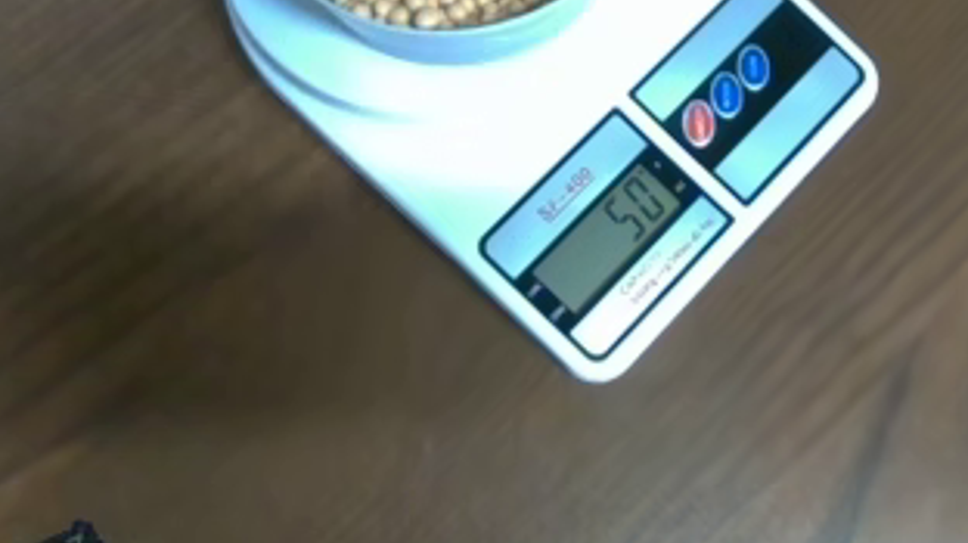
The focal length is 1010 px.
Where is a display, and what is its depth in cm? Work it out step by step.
Position in the image: (618, 228)
Opposite edges: (554, 292), (661, 185)
Size in pixels = √((661 - 554)² + (292 - 185)²) = 151 px
Real size ≈ 5.1 cm
Depth = focal length × real size / size in pixels = 1010 × 5.1 / 151 = 34.1 cm
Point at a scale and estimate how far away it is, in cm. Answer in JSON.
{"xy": [591, 159], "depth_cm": 33.8}
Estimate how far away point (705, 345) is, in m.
0.344
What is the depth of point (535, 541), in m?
0.323
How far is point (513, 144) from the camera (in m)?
0.335
